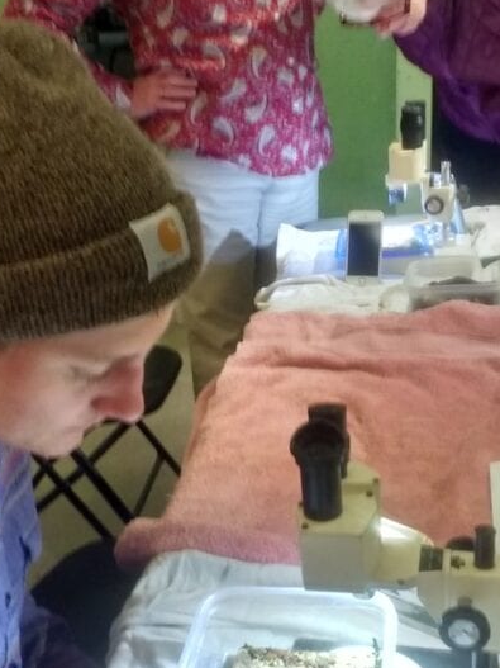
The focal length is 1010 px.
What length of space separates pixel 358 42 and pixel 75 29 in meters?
1.11

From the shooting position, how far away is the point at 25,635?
45.8 inches

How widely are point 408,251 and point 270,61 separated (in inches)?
21.2

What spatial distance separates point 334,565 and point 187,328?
1670 millimetres

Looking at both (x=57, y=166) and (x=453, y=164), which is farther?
(x=453, y=164)

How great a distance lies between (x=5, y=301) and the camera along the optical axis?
28.6 inches

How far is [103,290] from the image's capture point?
2.46 ft

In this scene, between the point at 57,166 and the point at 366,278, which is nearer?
the point at 57,166

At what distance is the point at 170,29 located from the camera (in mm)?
2123

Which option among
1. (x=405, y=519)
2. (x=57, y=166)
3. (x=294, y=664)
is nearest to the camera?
(x=57, y=166)

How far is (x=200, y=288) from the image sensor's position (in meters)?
2.32

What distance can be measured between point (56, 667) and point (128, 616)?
200 millimetres

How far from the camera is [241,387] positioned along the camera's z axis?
1.49 meters

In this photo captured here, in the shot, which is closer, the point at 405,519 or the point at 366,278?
the point at 405,519

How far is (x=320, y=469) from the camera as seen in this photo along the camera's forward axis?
2.48 ft

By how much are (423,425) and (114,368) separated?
664 mm

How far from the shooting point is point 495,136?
235 cm

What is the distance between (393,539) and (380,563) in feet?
0.08

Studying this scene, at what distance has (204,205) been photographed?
7.29 ft

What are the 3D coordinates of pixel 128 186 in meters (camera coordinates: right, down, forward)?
(-0.09, -0.11, 0.76)

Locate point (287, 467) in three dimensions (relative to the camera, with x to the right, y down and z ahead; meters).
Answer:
(0.05, 0.17, 1.27)

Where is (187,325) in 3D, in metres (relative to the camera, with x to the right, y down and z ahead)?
(-0.15, -0.02, 2.40)

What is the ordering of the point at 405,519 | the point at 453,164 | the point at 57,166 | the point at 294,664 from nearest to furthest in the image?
the point at 57,166 < the point at 294,664 < the point at 405,519 < the point at 453,164
